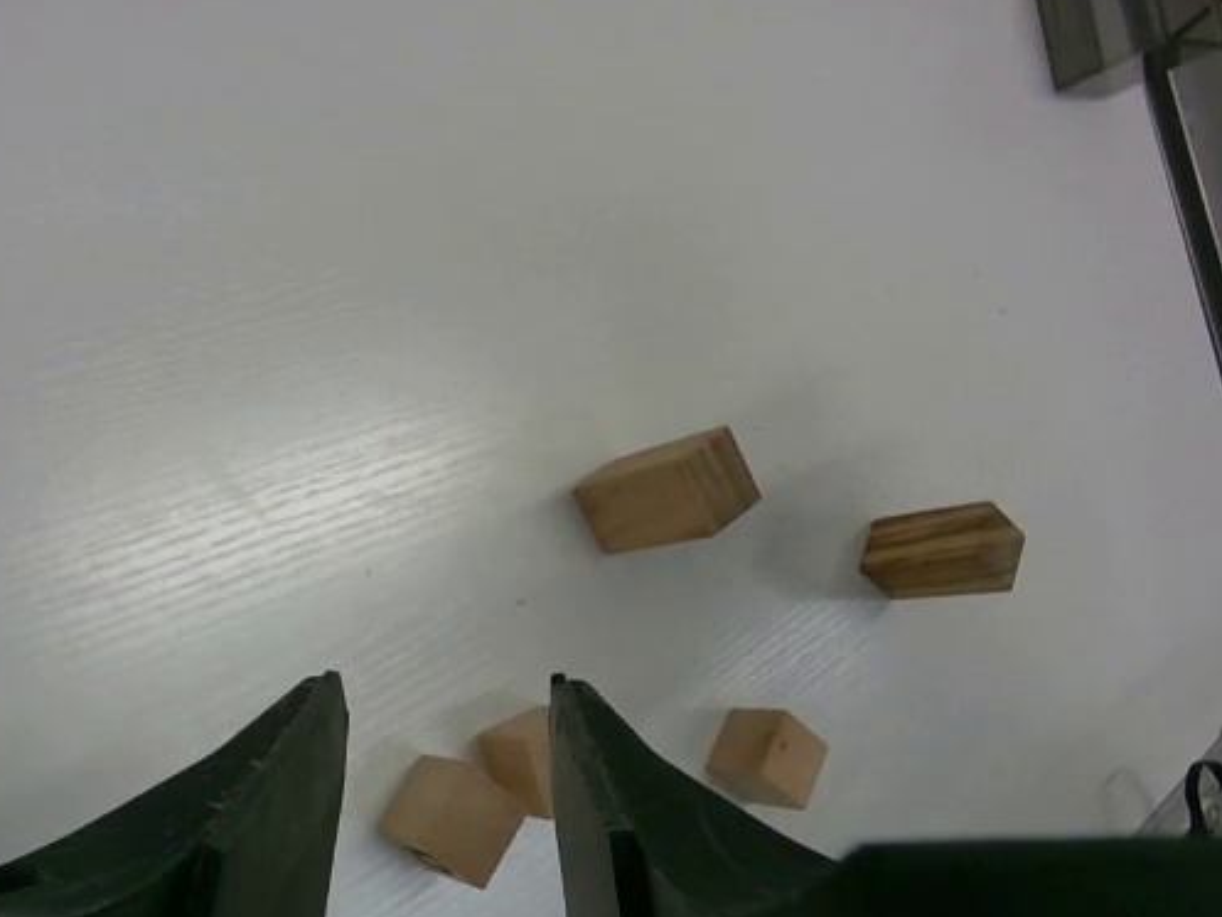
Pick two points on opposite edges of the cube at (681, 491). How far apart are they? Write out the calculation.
Actual size: about 6.4 cm
Opposite edges: (588, 521), (748, 471)
Apparent size = sqrt((748 - 588)^2 + (521 - 471)^2) = 168 px
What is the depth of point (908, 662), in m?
0.466
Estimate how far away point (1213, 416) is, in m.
0.664
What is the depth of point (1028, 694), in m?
0.517
